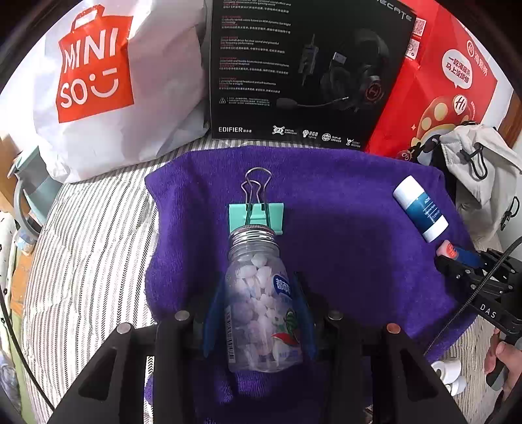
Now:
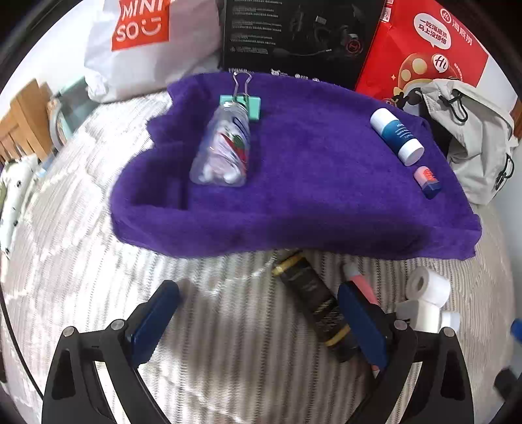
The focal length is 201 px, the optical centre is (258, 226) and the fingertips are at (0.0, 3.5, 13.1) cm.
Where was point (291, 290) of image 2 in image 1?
out of view
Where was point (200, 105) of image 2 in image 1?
[200, 217]
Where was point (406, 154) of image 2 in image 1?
[433, 236]
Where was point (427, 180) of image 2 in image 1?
[449, 257]
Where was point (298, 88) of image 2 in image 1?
[317, 164]
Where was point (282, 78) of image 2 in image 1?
[298, 152]
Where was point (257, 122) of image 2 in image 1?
[282, 234]
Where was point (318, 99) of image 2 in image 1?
[340, 174]
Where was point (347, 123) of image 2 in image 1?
[371, 202]
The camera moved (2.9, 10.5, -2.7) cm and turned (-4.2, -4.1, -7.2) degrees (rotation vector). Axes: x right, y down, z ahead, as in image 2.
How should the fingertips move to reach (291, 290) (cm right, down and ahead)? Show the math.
In image 1: out of view, so can't triangulate
Estimated depth ≈ 11.3 cm
Right of the camera ≈ 2.0 cm
Down from the camera ≈ 3.8 cm
From the fingertips = (right, down, depth) - fingertips = (2.0, 3.8, 11.3) - (0.0, 3.5, 13.1) = (2.0, 0.3, -1.8) cm
Would closing now pinch that exact spot? yes
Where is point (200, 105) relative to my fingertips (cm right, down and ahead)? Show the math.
In image 1: (200, 217)
Lens distortion: too large to triangulate
Estimated depth ≈ 17.4 cm
Right of the camera ≈ -6.0 cm
Down from the camera ≈ -12.6 cm
From the fingertips = (right, down, depth) - fingertips = (-6.0, -12.6, 17.4) - (0.0, 3.5, 13.1) = (-6.0, -16.1, 4.3) cm
Would closing now pinch that exact spot? no
